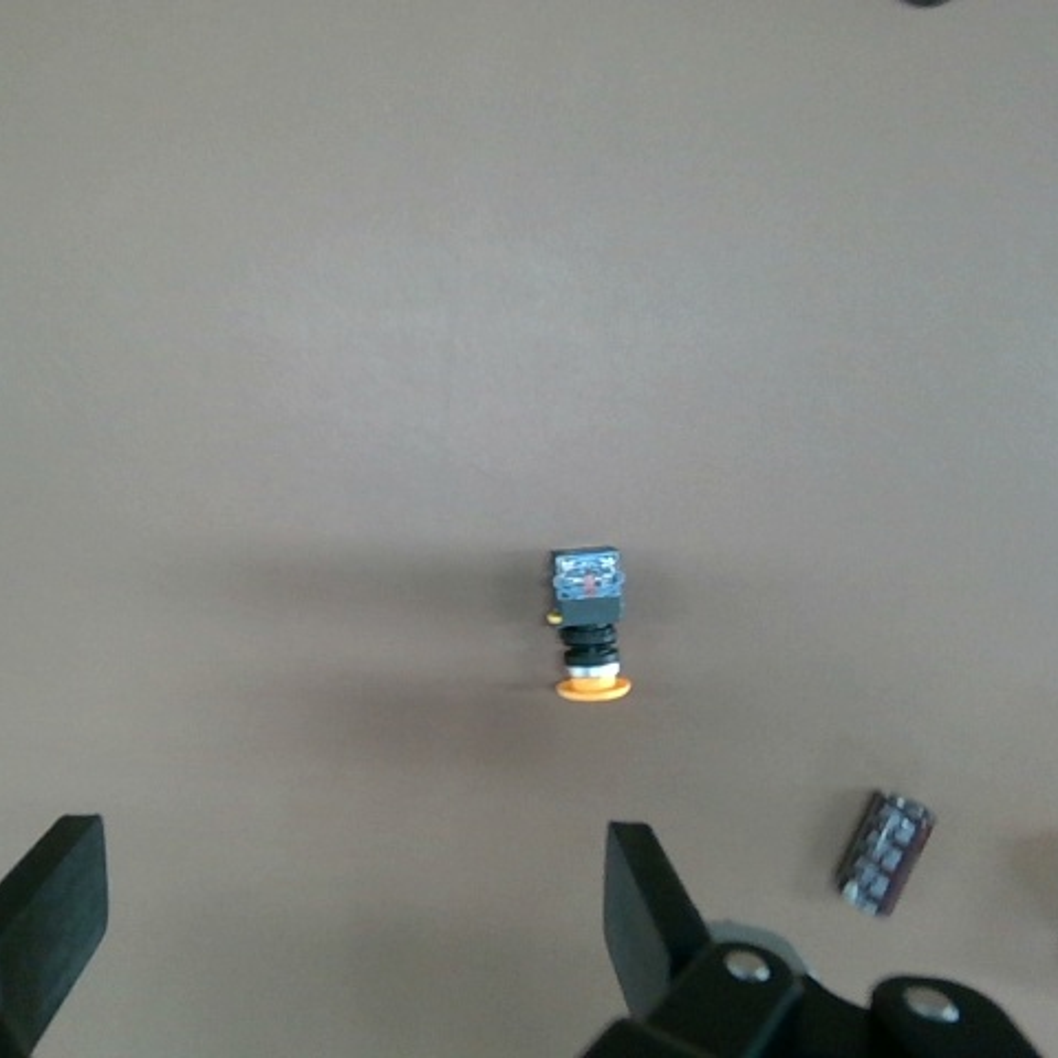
**If objects are stored in an array ordered by image column, with index 0 at the left, which gets the last index: the small dark cylinder near 889,847 or the button near 591,627?**
the small dark cylinder

**Is the horizontal gap from the small dark cylinder near 889,847 to the right edge bigger than half the image width?**
no

